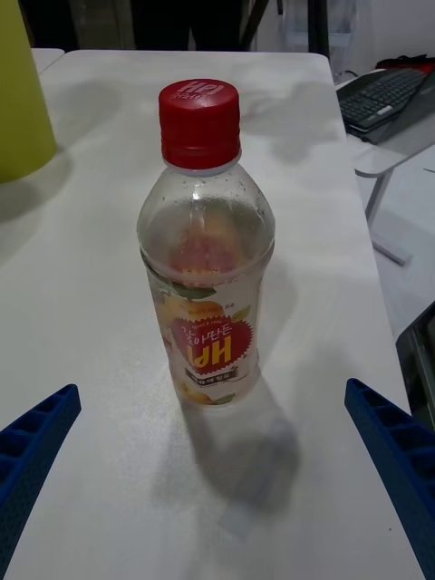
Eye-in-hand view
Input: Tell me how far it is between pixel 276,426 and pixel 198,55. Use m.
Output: 0.818
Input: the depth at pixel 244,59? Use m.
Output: 0.763
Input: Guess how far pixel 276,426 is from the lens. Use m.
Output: 0.262
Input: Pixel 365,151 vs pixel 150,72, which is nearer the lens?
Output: pixel 150,72
